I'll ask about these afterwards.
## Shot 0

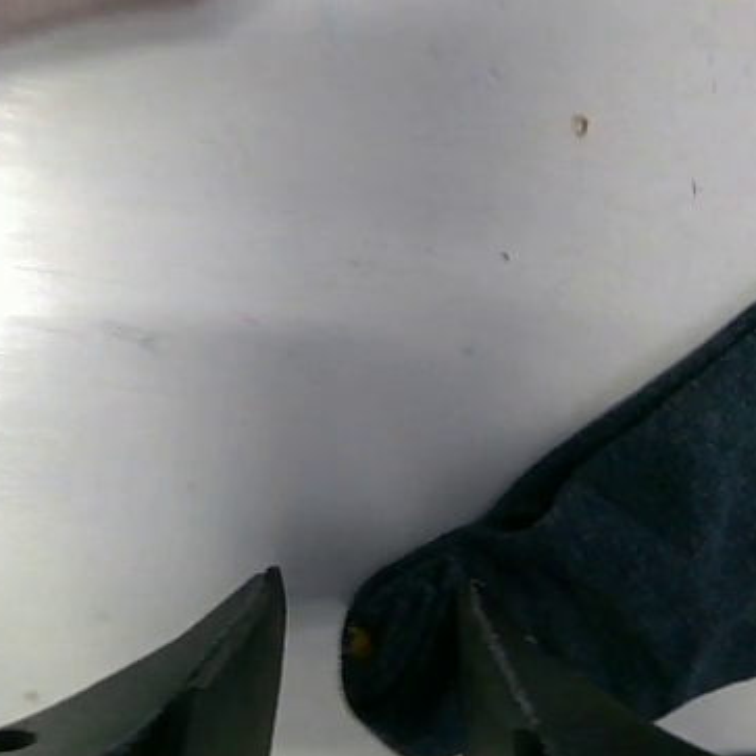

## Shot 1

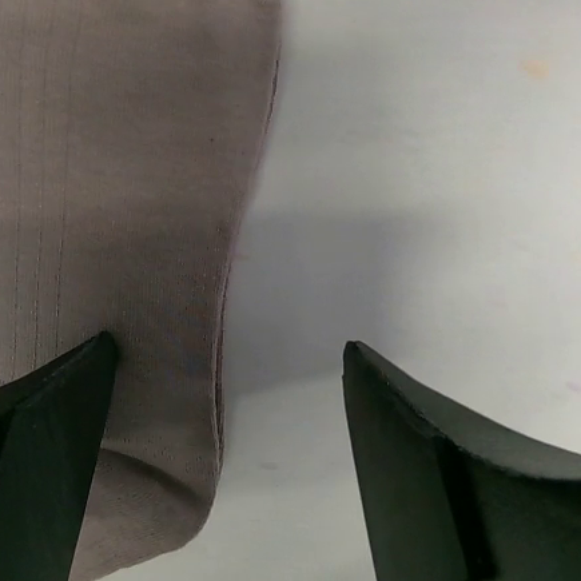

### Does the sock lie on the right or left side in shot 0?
right

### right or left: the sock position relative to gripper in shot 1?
left

